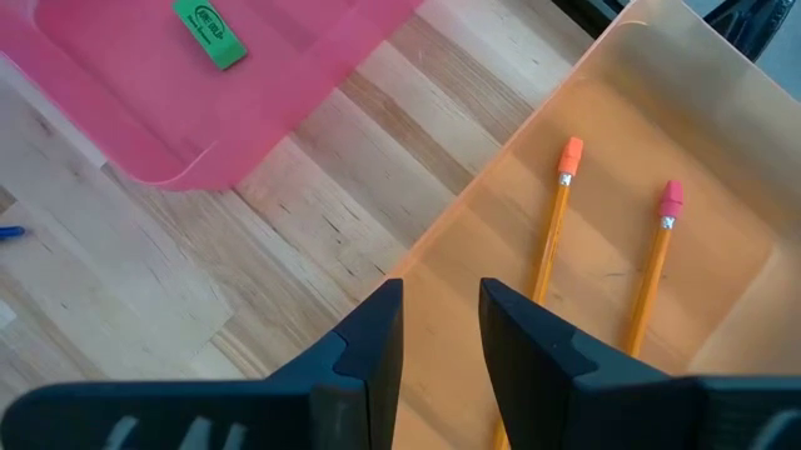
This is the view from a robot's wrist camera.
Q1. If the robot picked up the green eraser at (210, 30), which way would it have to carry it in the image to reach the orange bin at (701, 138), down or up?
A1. Down.

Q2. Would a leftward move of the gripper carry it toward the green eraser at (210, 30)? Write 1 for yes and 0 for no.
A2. 1

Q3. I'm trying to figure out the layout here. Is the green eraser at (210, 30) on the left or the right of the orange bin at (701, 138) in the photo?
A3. Left.

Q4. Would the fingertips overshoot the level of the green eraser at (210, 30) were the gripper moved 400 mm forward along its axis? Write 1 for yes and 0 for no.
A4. 1

